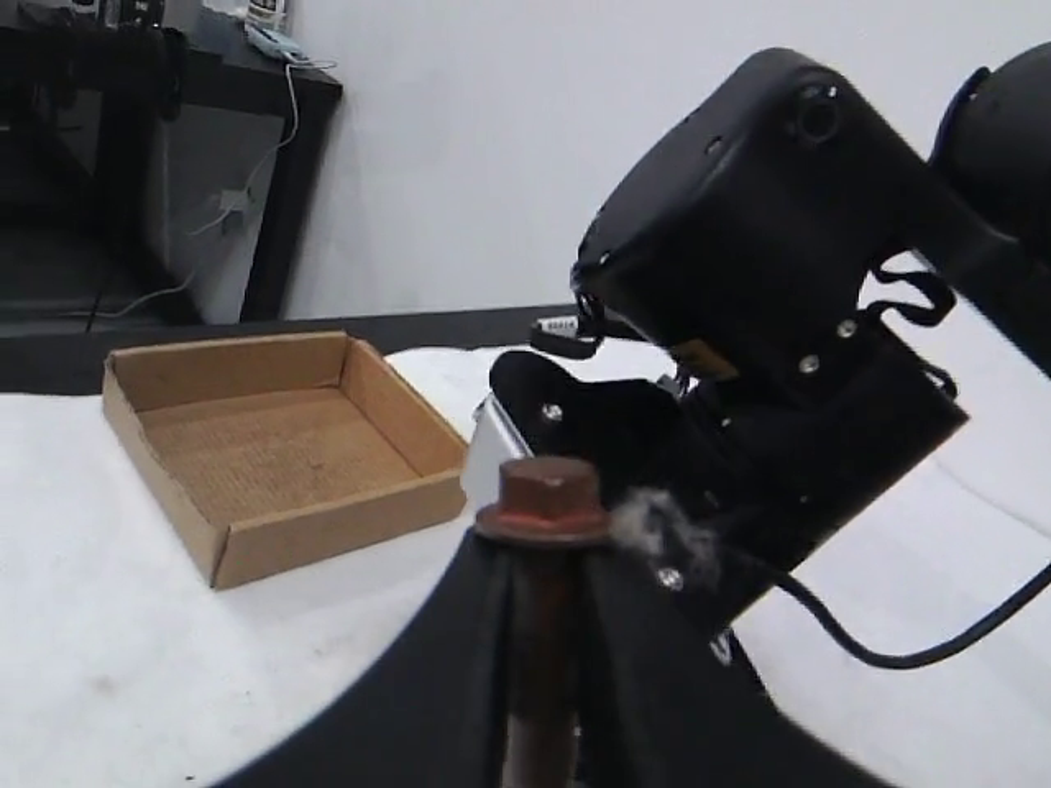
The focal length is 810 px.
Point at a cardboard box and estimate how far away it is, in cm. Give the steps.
Pixel: (281, 445)
Endpoints: (143, 479), (418, 394)
Size in the image = sqrt((418 - 143)**2 + (479 - 394)**2) = 288 px
Actual size ~ 16.6 cm
Distance = focal length * actual size / size in the image = 810 * 16.6 / 288 = 46.7 cm
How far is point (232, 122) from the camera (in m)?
1.56
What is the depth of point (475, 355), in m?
0.67
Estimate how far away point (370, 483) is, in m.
0.48
